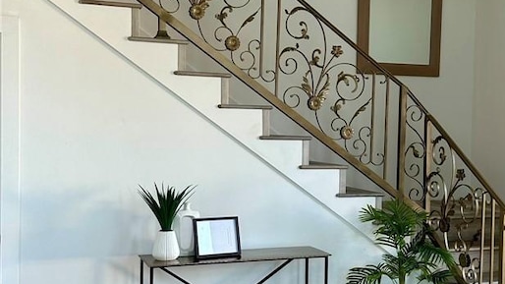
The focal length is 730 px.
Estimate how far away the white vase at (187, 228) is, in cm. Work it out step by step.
Endpoints: (190, 202), (181, 254)
Actual size ≈ 33.0 cm
Size in pixels = √((190 − 181)² + (254 − 202)²) = 53 px
Depth = focal length × actual size ÷ size in pixels = 730 × 33.0 ÷ 53 = 454.5 cm
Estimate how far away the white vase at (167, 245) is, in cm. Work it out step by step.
Endpoints: (165, 230), (165, 261)
Actual size ≈ 17.3 cm
Size in pixels = 261 − 230 = 31 px
Depth = focal length × actual size ÷ size in pixels = 730 × 17.3 ÷ 31 = 407.4 cm
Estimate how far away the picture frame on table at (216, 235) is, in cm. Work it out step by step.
Endpoints: (193, 238), (240, 238)
Actual size ≈ 27.1 cm
Size in pixels = 240 − 193 = 47 px
Depth = focal length × actual size ÷ size in pixels = 730 × 27.1 ÷ 47 = 420.9 cm
